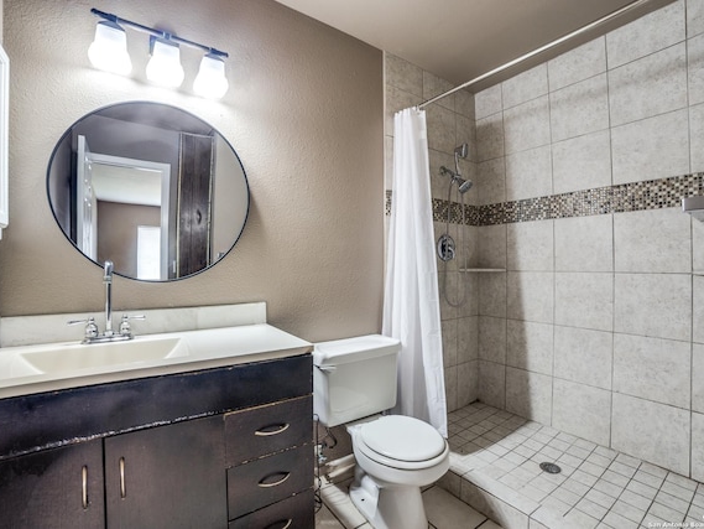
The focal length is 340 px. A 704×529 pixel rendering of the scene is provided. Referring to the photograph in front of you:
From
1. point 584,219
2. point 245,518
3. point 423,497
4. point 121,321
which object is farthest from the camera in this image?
point 584,219

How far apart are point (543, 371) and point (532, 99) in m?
1.84

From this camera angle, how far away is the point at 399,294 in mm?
2003

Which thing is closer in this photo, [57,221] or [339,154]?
[57,221]

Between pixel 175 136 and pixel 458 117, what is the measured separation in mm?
1960

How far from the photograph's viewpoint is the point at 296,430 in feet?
4.06

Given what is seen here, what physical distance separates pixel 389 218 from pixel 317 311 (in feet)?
2.43

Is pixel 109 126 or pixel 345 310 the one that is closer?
pixel 109 126

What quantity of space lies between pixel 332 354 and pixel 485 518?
3.48 ft

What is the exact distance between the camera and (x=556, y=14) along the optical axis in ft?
5.99

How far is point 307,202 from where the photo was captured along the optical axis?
6.12 ft

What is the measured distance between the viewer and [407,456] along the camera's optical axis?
4.46ft

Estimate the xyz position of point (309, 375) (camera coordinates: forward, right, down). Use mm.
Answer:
(1269, -154, 409)

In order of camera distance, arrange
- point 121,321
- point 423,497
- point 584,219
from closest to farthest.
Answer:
point 121,321, point 423,497, point 584,219

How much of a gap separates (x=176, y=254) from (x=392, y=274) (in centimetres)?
116

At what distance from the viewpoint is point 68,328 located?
4.34 ft

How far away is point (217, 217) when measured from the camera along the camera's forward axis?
1626 millimetres

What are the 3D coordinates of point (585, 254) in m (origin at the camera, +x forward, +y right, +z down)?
(2.09, 1.44, -0.06)

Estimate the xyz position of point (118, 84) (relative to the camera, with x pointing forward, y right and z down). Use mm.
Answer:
(1420, -950, -731)

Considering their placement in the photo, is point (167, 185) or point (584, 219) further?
point (584, 219)

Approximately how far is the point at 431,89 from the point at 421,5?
676 mm

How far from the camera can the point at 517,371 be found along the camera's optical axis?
241 cm

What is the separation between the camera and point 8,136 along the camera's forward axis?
122 cm
